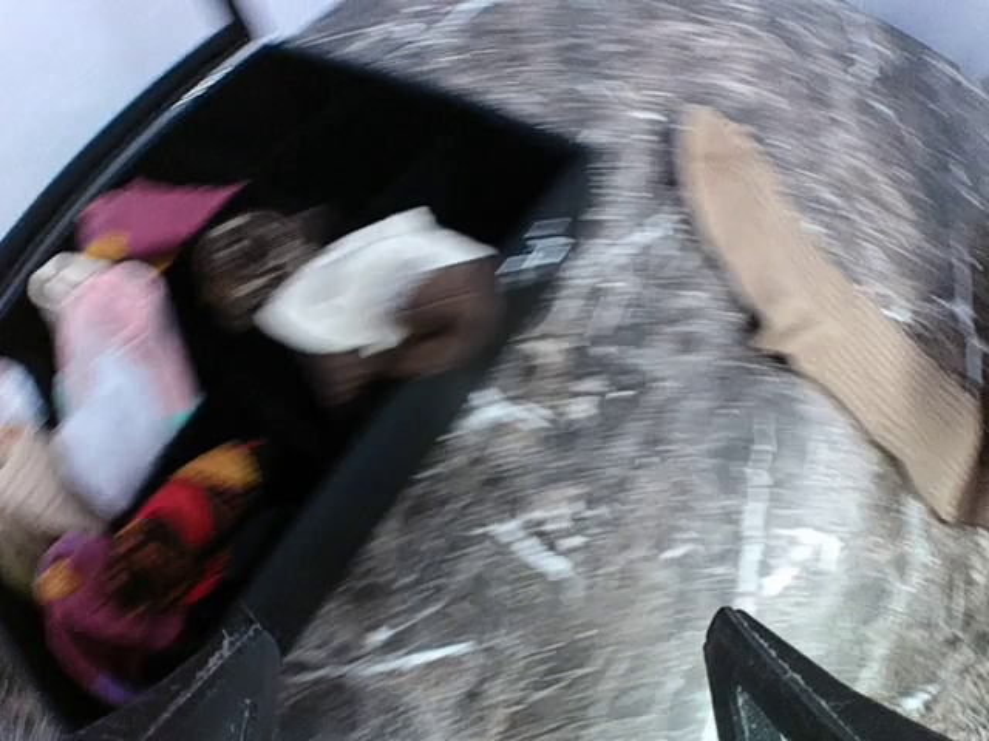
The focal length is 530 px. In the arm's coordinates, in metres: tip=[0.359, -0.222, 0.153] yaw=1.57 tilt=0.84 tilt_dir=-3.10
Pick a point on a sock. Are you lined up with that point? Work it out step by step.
Sock: pixel (125, 378)
Spot straight below the gripper: (509, 619)
Error right in the picture ≈ -0.141 m
Error up in the picture ≈ 0.082 m
Picture right, in the arm's axes = (cos(yaw), sin(yaw)) = (cos(1.57), sin(1.57)) = (0.001, 1.000)
Picture up, in the arm's axes = (-sin(yaw), cos(yaw)) = (-1.000, 0.001)
Move = error right × picture right + error up × picture up = -0.141 × (0.001, 1.000) + 0.082 × (-1.000, 0.001) = (-0.082, -0.141) m
New position = tip + move = (0.359, -0.222) + (-0.082, -0.141) = (0.277, -0.363) m
Distance to move = √((-0.082)² + (-0.141)²) = 0.163 m
Lined up (within 0.02 m)? 0.163 ≥ 0.02, so no
